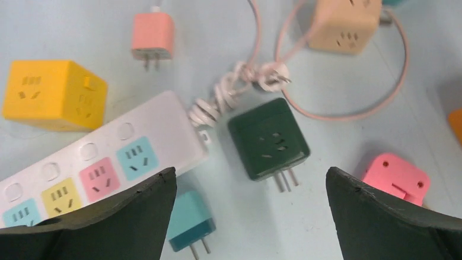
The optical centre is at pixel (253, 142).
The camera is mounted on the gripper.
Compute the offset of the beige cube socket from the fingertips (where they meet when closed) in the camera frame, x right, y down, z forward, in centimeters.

(8.9, -12.3, 9.4)

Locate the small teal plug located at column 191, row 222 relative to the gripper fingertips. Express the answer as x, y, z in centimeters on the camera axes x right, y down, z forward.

(-5.6, 5.4, 8.6)

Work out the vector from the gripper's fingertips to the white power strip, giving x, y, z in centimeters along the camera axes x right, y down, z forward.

(-10.0, -2.0, 9.8)

